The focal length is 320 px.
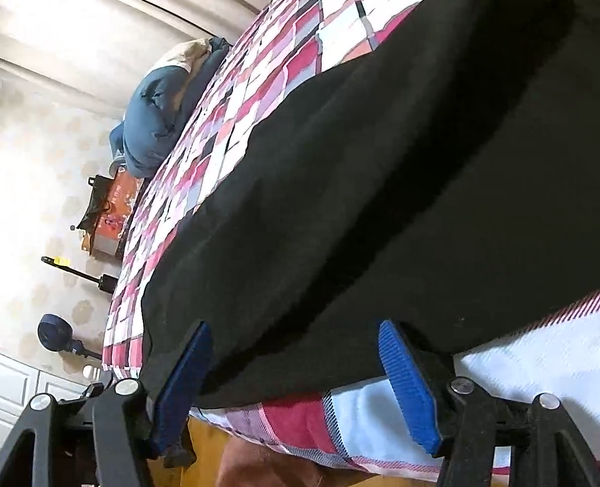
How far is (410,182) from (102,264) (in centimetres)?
233.5

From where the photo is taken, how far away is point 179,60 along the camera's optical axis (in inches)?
44.04

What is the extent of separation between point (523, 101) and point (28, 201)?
2569 mm

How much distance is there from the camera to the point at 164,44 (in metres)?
1.45

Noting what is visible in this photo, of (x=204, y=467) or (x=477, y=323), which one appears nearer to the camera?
(x=477, y=323)

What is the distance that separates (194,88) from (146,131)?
27.1cm

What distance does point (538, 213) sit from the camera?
88mm

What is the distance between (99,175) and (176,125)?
1.30 metres

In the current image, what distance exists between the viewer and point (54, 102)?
1790 mm

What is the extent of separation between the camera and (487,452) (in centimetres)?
4.8

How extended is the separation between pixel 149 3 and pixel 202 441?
7.621ft

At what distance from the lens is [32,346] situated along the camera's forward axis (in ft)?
4.61

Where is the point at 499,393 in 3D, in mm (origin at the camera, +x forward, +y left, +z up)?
(87, -71, -53)

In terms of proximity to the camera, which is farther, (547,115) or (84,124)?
(84,124)

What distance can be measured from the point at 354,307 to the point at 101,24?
2.09 m

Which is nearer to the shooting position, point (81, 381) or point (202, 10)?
point (202, 10)

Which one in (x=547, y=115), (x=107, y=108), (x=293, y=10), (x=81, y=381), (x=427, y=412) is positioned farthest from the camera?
(x=107, y=108)

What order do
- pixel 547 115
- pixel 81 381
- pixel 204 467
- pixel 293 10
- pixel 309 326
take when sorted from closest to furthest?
pixel 547 115
pixel 309 326
pixel 293 10
pixel 204 467
pixel 81 381

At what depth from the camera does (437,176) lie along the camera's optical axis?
4.84 inches

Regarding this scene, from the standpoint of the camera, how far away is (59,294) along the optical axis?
166.3cm

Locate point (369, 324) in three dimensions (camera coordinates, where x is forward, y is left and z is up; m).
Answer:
(0.137, -0.031, -0.036)

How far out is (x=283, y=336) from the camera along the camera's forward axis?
0.17 metres

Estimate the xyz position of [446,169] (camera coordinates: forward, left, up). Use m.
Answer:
(0.121, -0.061, 0.031)
